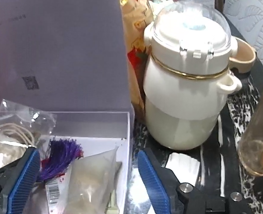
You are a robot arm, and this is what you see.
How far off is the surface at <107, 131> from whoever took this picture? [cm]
Approximately 23.3 cm.
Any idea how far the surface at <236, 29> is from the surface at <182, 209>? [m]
The distance is about 0.583 m.
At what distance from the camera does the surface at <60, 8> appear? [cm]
That's 13.4 cm.
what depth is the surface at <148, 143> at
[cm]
Roughly 24.1 cm from the viewpoint.
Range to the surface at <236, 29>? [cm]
The depth is 47.6 cm.
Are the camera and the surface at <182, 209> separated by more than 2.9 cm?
yes
